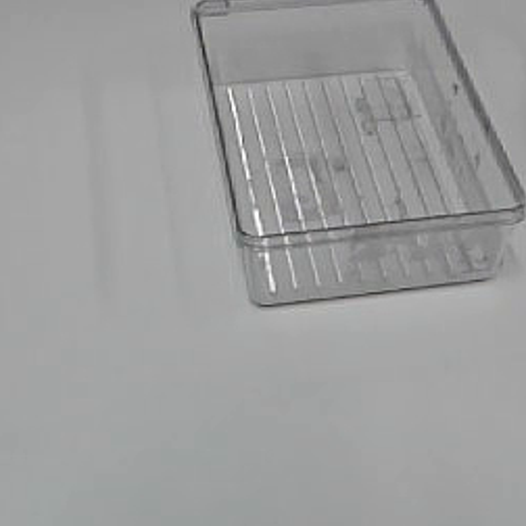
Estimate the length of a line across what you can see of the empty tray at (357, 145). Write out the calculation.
True span ~ 14.1 cm
Edges: (222, 163), (484, 114)
Span in the image = sqrt((484 - 222)**2 + (163 - 114)**2) = 267 px
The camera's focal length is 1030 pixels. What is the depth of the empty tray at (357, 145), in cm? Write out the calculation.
Depth = focal length * true span / span in the image = 1030 * 14.1 / 267 = 54.4 cm
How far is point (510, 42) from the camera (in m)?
0.633
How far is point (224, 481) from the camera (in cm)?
42.1
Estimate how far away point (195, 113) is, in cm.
57.6
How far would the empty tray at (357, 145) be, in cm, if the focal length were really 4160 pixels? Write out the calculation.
Depth = focal length * true span / span in the image = 4160 * 14.1 / 267 = 219.7 cm
